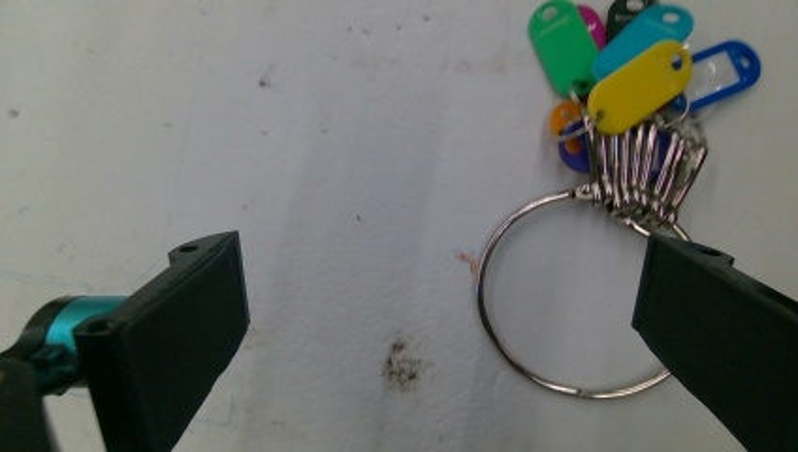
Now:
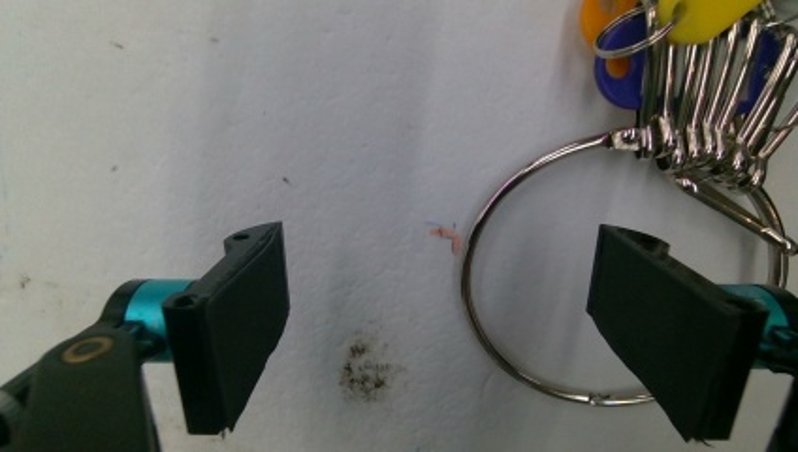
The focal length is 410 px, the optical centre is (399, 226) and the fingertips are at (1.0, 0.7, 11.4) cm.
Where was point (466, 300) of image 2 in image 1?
[480, 308]
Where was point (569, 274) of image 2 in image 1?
[556, 290]
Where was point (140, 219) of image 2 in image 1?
[254, 241]
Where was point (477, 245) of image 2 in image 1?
[487, 267]
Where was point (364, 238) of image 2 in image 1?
[408, 260]
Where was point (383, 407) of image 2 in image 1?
[414, 398]
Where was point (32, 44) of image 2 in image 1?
[212, 131]
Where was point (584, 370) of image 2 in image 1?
[573, 369]
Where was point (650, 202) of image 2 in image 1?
[609, 239]
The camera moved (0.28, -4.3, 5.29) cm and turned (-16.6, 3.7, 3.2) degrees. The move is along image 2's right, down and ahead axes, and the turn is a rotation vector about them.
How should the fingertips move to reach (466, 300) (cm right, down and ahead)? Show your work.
Match in image 1: (480, 308)
Lens distortion: small
Corrected for the turn = (480, 308) rotated by (16.6, -3.7, -3.2) degrees = (453, 184)
Shift in y = 184 − 300 = -116 px
Pixels from centre = 184 − 226 = -42 px
Depth = (focal length × move down − pixels from centre × move ahead) ÷ shift = (410 × (-4.3) − (-42) × 5.29) ÷ (-116) = (-1763 − (-222.18)) ÷ (-116) = -1540.82 ÷ (-116) = 13.3 cm
Right of the camera = (x − centre x) × depth ÷ focal length = (466 − 399) × 13.3 ÷ 410 = 2.2 cm
Down from the camera = (y − centre y) × depth ÷ focal length = (300 − 226) × 13.3 ÷ 410 = 2.4 cm
Offset = (right, down, depth) − fingertips = (2.2, 2.4, 13.3) − (1.0, 0.7, 11.4) = (1.2, 1.7, 1.9) cm
Would closing now pinch that exact spot? no
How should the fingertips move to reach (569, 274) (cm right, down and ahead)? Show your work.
Match in image 1: (556, 290)
Lens distortion: small
Corrected for the turn = (556, 290) rotated by (16.6, -3.7, -3.2) degrees = (526, 162)
Shift in y = 162 − 274 = -112 px
Pixels from centre = 162 − 226 = -64 px
Depth = (focal length × move down − pixels from centre × move ahead) ÷ shift = (410 × (-4.3) − (-64) × 5.29) ÷ (-112) = (-1763 − (-338.56)) ÷ (-112) = -1424.44 ÷ (-112) = 12.7 cm
Right of the camera = (x − centre x) × depth ÷ focal length = (569 − 399) × 12.7 ÷ 410 = 5.3 cm
Down from the camera = (y − centre y) × depth ÷ focal length = (274 − 226) × 12.7 ÷ 410 = 1.5 cm
Offset = (right, down, depth) − fingertips = (5.3, 1.5, 12.7) − (1.0, 0.7, 11.4) = (4.3, 0.8, 1.3) cm
Would closing now pinch that exact spot? maybe
